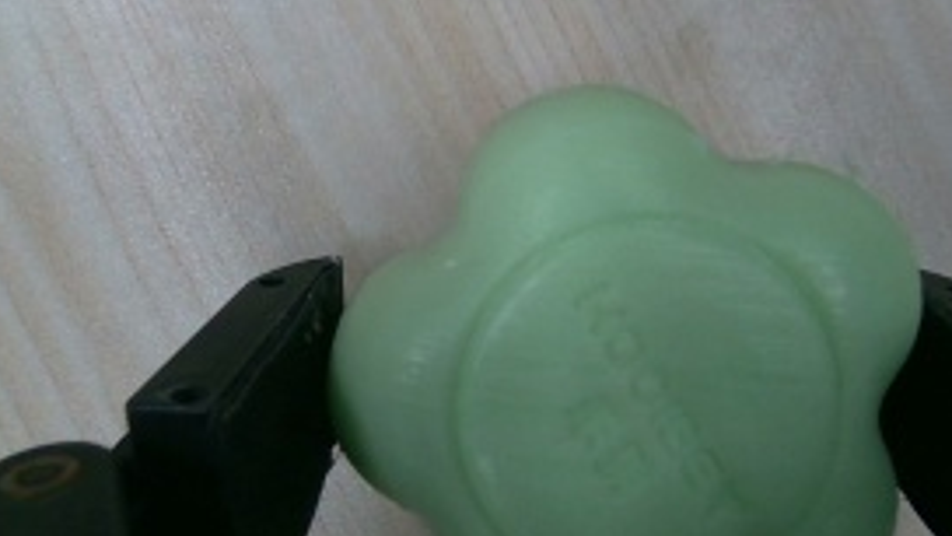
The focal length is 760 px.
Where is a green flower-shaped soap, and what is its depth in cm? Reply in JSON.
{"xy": [628, 394], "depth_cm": 6.8}
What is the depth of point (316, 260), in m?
0.11
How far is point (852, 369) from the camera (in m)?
0.07
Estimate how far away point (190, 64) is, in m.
0.10
